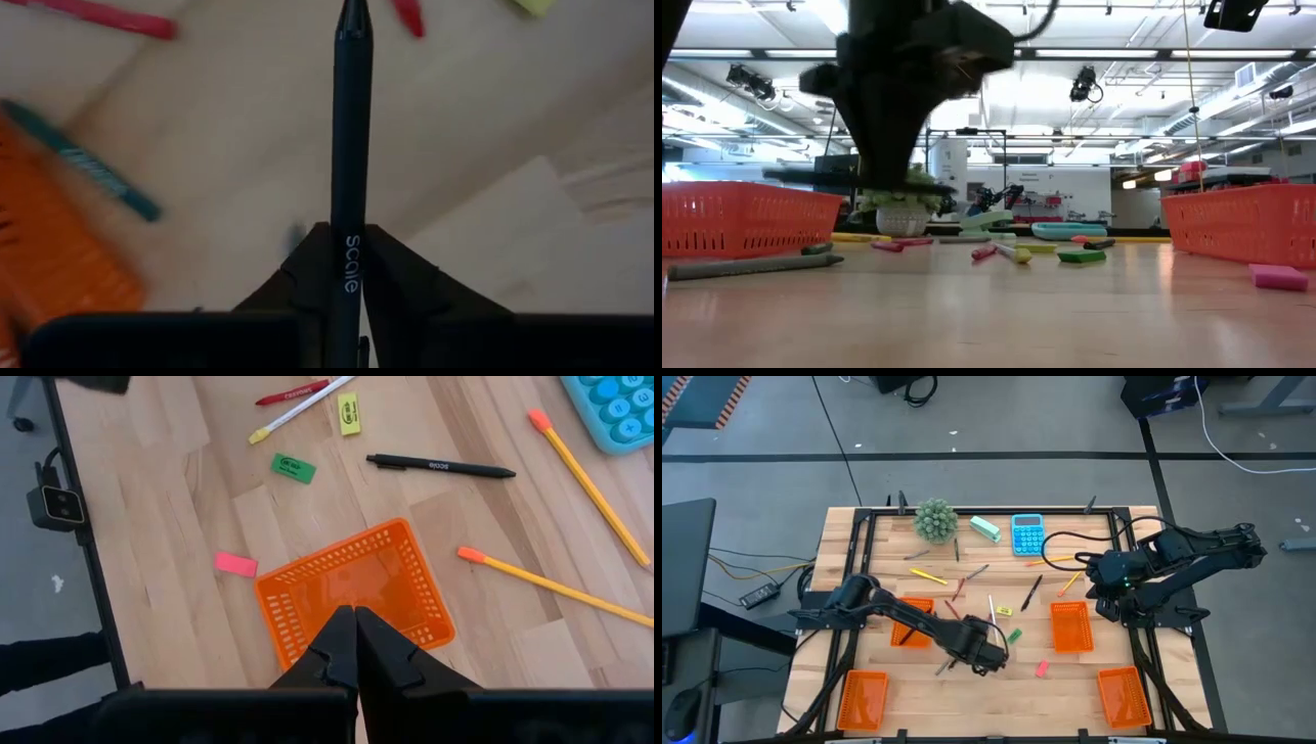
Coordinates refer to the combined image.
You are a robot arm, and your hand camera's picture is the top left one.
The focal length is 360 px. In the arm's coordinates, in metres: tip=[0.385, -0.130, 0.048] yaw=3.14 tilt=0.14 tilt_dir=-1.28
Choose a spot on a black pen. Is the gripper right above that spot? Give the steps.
Black pen: at (350, 122)
Going straight down, the gripper lands at: (345, 196)
Gap right in the picture ≈ -0.001 m
Gap up in the picture ≈ 0.037 m
Picture right, in the arm's axes = (cos(yaw), sin(yaw)) = (cos(3.14), sin(3.14)) = (-1.000, 0.002)
Picture up, in the arm's axes = (-sin(yaw), cos(yaw)) = (-0.002, -1.000)
Move = gap right × picture right + gap up × picture up = -0.001 × (-1.000, 0.002) + 0.037 × (-0.002, -1.000) = (0.001, -0.037) m
Goal = tip + move = (0.385, -0.130) + (0.001, -0.037) = (0.386, -0.167) m
Length of the move = √(0.001² + (-0.037)²) = 0.037 m
Lined up (within 0.02 m)? 0.037 ≥ 0.02, so no
